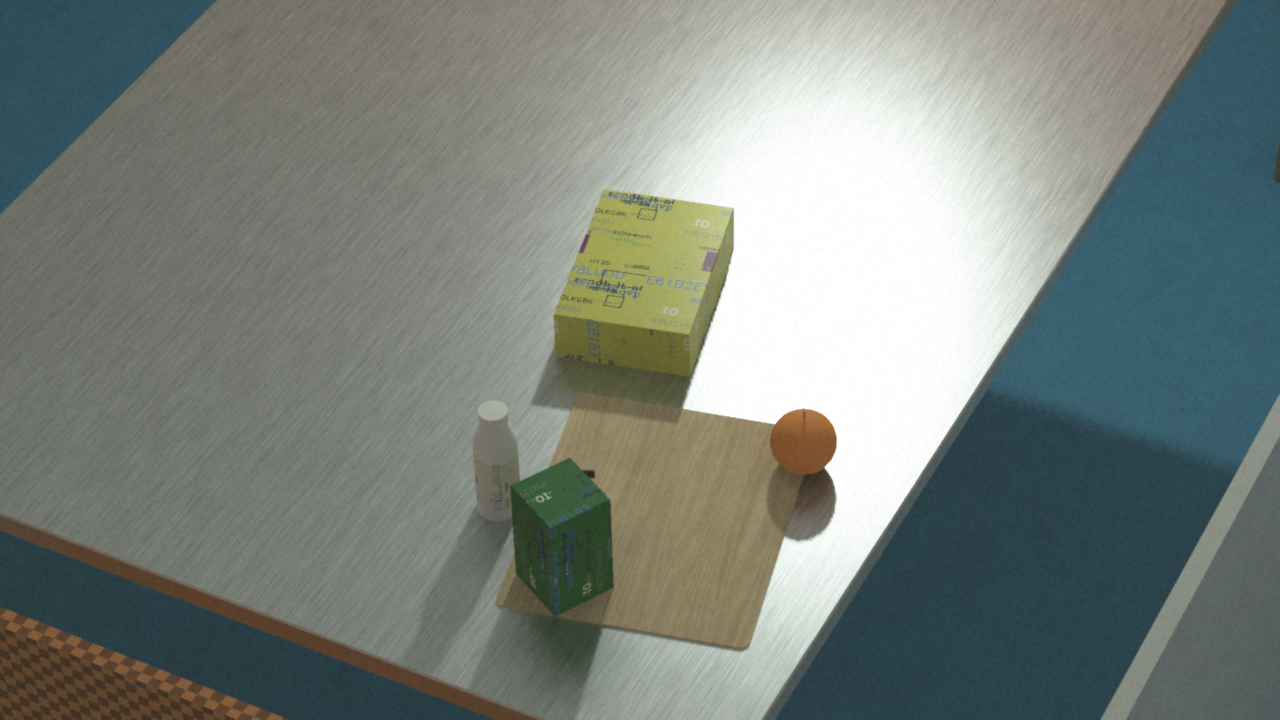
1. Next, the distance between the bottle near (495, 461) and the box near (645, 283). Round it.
0.3 metres.
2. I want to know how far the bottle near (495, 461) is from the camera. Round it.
3.4 metres.
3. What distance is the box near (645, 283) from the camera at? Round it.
3.6 metres.
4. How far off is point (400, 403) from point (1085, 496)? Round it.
1.3 metres.
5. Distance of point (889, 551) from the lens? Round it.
4.4 metres.
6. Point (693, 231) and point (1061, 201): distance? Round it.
0.4 metres.
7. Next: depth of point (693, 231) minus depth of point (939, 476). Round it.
-0.8 metres.
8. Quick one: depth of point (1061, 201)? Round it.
3.8 metres.
